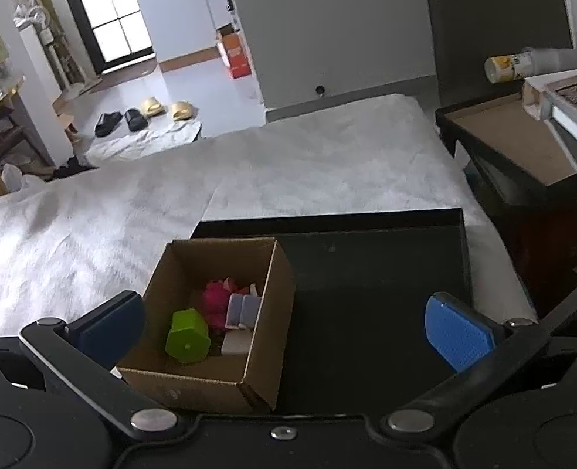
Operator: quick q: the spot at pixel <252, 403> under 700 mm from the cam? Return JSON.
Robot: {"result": true}
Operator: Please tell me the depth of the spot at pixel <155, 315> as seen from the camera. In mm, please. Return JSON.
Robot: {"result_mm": 405}
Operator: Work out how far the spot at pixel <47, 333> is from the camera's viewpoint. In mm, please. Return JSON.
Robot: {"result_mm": 81}
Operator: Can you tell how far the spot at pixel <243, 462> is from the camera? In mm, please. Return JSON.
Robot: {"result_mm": 50}
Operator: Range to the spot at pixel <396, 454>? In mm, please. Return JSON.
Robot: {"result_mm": 50}
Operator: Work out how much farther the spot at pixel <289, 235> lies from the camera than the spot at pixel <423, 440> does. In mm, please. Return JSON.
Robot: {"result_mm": 470}
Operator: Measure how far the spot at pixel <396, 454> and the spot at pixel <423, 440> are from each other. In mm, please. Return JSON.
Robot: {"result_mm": 6}
